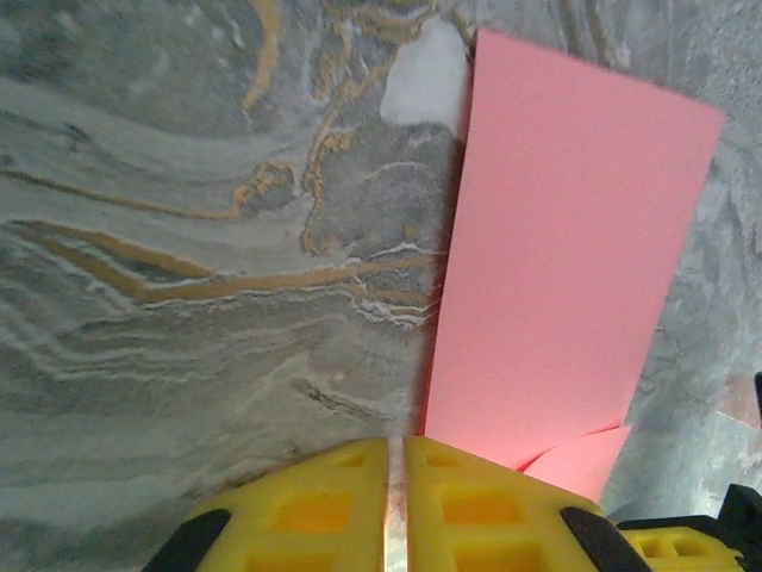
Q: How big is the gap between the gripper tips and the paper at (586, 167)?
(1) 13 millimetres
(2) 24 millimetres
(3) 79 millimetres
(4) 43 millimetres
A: 3
